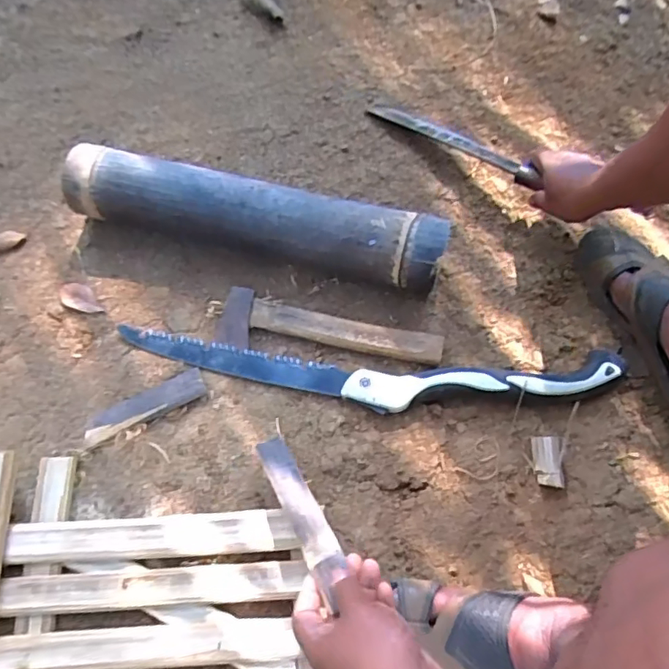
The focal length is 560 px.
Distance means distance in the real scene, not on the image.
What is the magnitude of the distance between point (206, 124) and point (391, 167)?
0.937 ft

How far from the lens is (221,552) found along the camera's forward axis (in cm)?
57.2

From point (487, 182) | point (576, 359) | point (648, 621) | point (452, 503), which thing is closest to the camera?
point (648, 621)

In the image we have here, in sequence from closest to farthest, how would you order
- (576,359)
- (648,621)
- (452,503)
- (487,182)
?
1. (648,621)
2. (452,503)
3. (576,359)
4. (487,182)

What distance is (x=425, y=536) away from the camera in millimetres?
614

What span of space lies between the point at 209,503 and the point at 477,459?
1.008 ft

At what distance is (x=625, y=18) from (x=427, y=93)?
0.43 meters

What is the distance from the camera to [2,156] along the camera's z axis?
0.80 meters

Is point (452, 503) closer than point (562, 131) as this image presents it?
Yes

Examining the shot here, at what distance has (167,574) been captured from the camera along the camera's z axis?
559mm

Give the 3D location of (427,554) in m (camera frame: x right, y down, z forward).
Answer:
(0.100, 0.238, 0.604)

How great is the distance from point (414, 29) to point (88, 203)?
2.021 feet

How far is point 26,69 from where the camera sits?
0.87m

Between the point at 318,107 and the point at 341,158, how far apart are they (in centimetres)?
10.5

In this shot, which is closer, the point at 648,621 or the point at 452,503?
the point at 648,621

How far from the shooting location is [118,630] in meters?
0.54

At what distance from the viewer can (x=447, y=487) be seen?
0.64 meters

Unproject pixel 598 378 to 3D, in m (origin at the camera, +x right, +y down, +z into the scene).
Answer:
(0.312, 0.051, 0.660)

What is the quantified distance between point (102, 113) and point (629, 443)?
854 millimetres

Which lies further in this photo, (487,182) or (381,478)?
(487,182)

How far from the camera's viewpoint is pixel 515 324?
0.71 m

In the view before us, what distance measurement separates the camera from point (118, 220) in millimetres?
717

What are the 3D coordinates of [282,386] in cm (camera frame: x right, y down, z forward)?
(-6.2, 6.3, 66.9)
